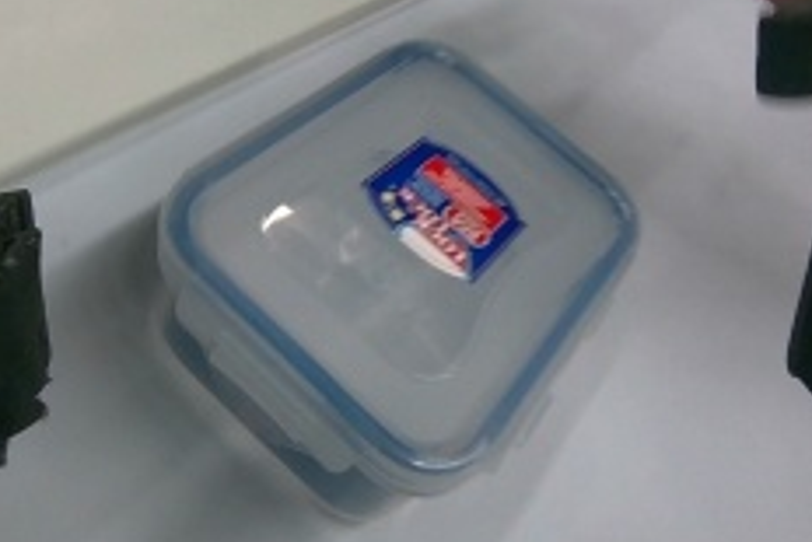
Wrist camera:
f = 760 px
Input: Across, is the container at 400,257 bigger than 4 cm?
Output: yes
